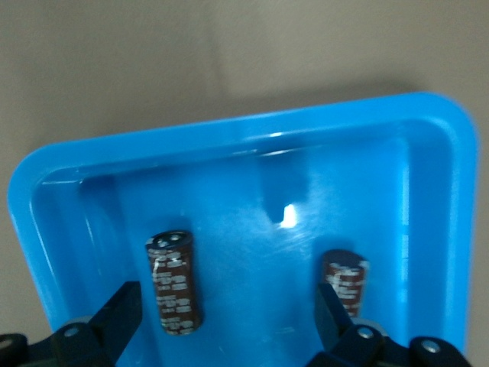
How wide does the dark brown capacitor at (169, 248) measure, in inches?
Around 0.9 in across.
